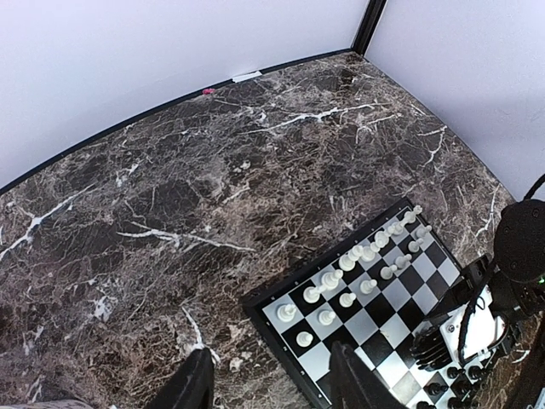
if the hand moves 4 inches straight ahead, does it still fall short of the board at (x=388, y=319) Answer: Yep.
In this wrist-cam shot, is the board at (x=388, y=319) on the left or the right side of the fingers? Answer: Right.
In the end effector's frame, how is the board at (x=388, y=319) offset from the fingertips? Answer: Right: 5.5 inches, down: 6.1 inches, forward: 6.3 inches.
